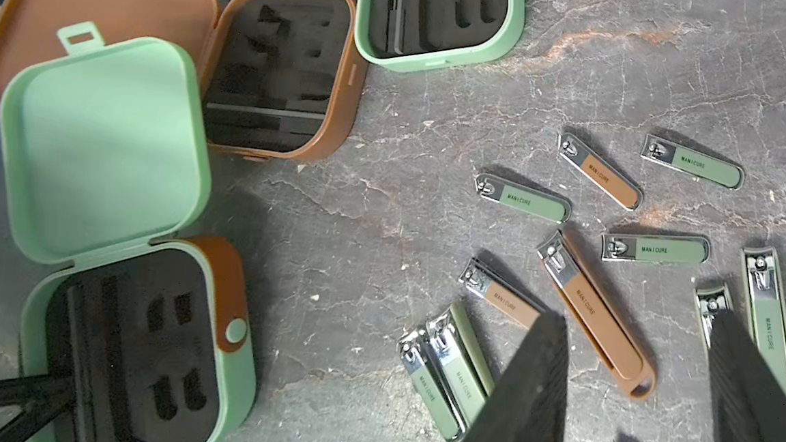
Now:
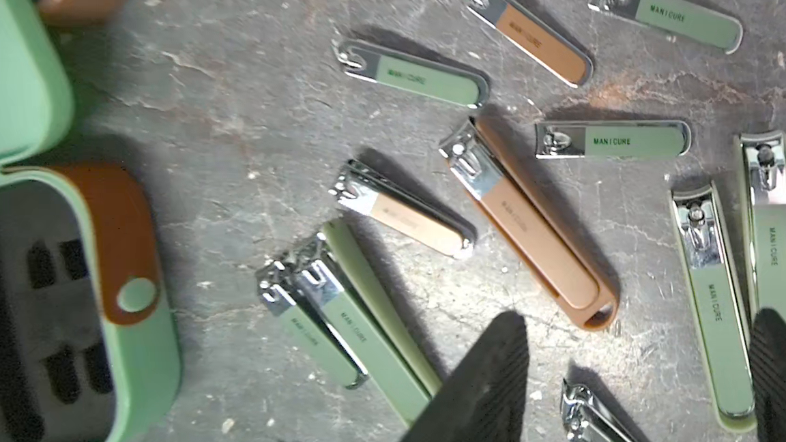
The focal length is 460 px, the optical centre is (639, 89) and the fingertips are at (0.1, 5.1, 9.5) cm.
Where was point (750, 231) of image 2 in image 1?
[752, 322]
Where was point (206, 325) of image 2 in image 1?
[352, 383]
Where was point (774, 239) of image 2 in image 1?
[769, 328]
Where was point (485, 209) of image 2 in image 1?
[565, 295]
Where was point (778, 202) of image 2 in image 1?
[771, 299]
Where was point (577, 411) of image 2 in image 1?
out of view
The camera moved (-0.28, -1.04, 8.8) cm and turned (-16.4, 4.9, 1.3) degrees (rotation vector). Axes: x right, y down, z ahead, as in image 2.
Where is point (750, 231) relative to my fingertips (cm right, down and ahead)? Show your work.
Same point in image 1: (752, 322)
Lens distortion: small, but non-square pixels can throw off triangulation
Depth by eye ≈ 16.5 cm
Right of the camera ≈ 4.0 cm
Down from the camera ≈ 4.8 cm
From the fingertips = (right, down, depth) − fingertips = (4.0, 4.8, 16.5) − (0.1, 5.1, 9.5) = (3.9, -0.3, 7.0) cm
Between the fingers? no
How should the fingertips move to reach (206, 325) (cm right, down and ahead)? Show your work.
Same point in image 1: (352, 383)
Lens distortion: small
Without the rotation = (352, 383) rotated by (16.4, -4.9, -1.3) degrees = (341, 239)
Shift in x = 341 − 206 = 135 px
Pixels from centre = 341 − 639 = -298 px
Depth = (focal length × move right − pixels from centre × move ahead) / shift = (460 × (-0.28) − (-298) × 8.8) / 135 = (-128.8 − (-2622.4)) / 135 = 2493.6 / 135 = 18.5 cm
Right of the camera ≈ -17.5 cm
Down from the camera ≈ 8.8 cm
From the fingertips = (right, down, depth) − fingertips = (-17.5, 8.8, 18.5) − (0.1, 5.1, 9.5) = (-17.6, 3.7, 9.0) cm
Between the fingers? no
